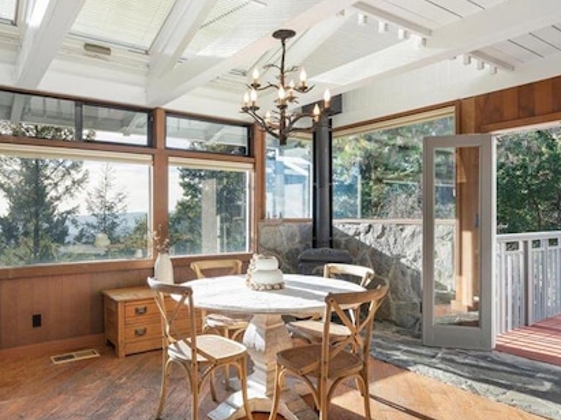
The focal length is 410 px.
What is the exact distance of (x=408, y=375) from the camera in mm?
3501

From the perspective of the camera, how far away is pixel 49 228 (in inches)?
147

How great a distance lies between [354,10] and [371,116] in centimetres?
241

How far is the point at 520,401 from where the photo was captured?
3074mm

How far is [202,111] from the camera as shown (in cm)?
469

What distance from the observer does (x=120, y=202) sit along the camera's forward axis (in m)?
4.20

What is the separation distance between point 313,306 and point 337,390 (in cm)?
113

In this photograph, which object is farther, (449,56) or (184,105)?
(184,105)

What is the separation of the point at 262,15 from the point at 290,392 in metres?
2.53

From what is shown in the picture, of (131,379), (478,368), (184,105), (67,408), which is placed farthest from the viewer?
(184,105)

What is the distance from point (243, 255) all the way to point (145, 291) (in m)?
1.44

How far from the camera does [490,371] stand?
3.64m

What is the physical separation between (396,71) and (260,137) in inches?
78.2

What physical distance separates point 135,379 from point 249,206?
8.59 ft

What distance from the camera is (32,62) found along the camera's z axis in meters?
2.94

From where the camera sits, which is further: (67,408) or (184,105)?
(184,105)

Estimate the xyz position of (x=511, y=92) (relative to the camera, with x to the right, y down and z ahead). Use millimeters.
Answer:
(2141, -1112, 4221)

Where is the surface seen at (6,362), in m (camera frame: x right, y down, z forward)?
(-2.45, 1.36, 3.31)

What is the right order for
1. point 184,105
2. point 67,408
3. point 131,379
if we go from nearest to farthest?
point 67,408
point 131,379
point 184,105

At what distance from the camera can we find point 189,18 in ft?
11.3

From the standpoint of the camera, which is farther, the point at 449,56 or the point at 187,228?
the point at 187,228

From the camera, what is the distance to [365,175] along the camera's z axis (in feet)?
17.9

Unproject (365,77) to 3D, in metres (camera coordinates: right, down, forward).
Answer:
(0.73, -1.19, 3.81)
